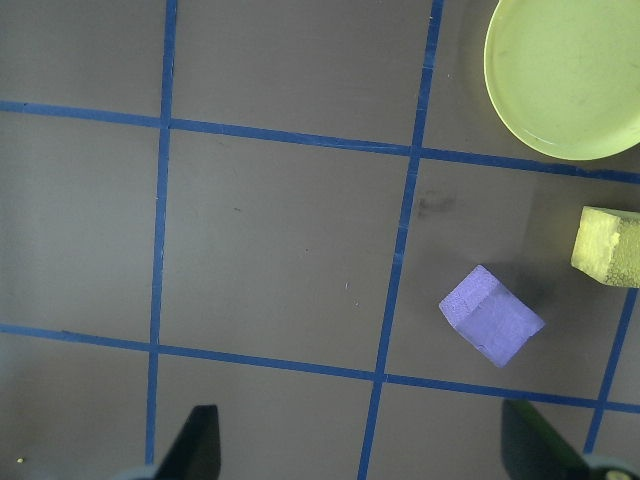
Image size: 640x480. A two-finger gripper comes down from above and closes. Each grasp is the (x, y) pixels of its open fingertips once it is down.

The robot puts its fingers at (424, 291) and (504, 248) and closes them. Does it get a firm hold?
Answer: No

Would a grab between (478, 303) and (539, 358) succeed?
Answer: No

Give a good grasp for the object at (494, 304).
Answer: [[463, 342], [518, 286]]

